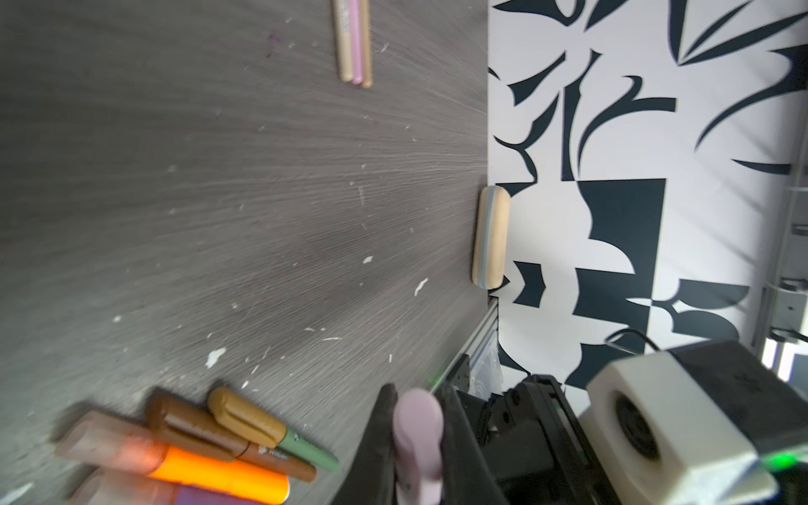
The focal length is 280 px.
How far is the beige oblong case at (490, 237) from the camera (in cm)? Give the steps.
Real size: about 17.3 cm
Edges: (486, 288), (496, 186)
Size in the image = sqrt((496 - 486)^2 + (288 - 186)^2) = 102 px
Depth = focal length * real size / size in the image = 280 * 17.3 / 102 = 47.5 cm
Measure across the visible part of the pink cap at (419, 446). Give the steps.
Real size: about 1.0 cm
Edges: (395, 446), (439, 446)
Size in the image = 439 - 395 = 44 px
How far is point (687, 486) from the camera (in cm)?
7.9
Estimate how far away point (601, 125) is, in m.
0.514
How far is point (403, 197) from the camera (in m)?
0.319
